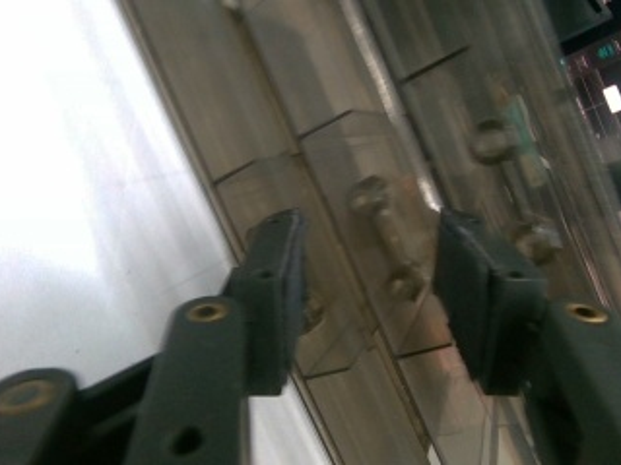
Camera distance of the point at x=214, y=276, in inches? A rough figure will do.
5 inches.

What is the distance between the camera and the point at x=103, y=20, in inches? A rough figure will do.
5 inches.

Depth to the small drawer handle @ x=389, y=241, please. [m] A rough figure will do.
0.12 metres.

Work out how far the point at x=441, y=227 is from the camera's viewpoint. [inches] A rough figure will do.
4 inches.

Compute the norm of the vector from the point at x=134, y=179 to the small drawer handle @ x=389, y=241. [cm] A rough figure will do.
7 centimetres.

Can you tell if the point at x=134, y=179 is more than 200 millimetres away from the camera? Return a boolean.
False

